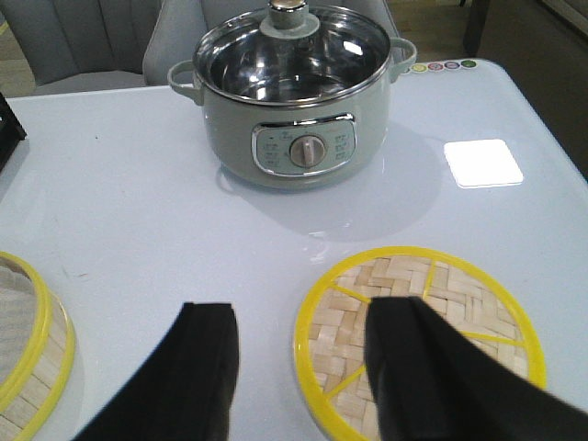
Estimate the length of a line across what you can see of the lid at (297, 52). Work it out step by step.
Real size ≈ 23.4 cm
Edges: (195, 52), (390, 52)
Size in the image = 390 - 195 = 195 px
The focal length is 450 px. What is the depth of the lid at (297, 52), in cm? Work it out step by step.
Distance from the camera = focal length × real size / size in the image = 450 × 23.4 / 195 = 54.0 cm
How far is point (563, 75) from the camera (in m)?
1.178
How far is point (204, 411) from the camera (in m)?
0.073
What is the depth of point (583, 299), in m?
0.458
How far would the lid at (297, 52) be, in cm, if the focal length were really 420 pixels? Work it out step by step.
Distance from the camera = focal length × real size / size in the image = 420 × 23.4 / 195 = 50.4 cm
